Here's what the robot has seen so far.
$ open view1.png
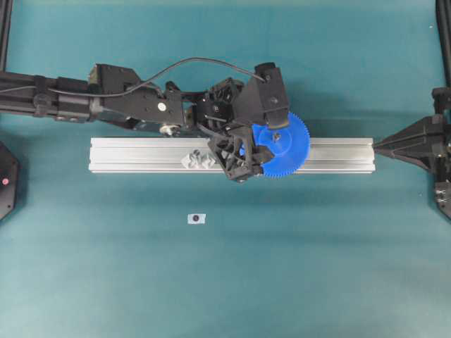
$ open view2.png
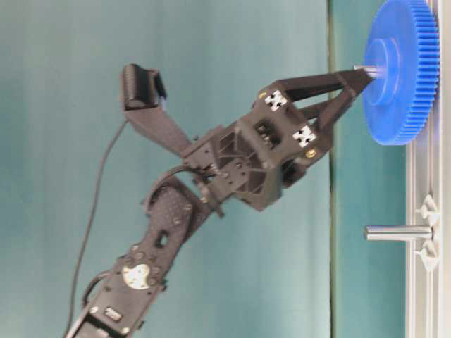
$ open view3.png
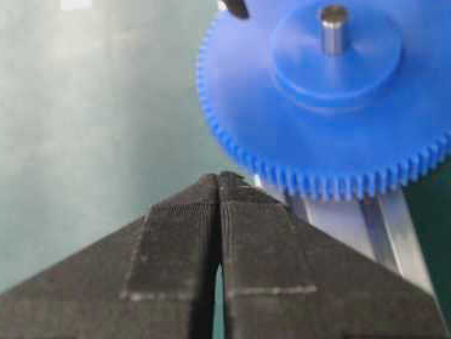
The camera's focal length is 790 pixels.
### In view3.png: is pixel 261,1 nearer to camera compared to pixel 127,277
Nope.

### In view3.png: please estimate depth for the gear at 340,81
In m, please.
Approximately 0.313 m.

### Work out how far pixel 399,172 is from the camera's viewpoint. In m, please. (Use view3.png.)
About 0.303 m from the camera.

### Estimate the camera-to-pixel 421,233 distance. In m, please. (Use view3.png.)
Around 0.337 m.

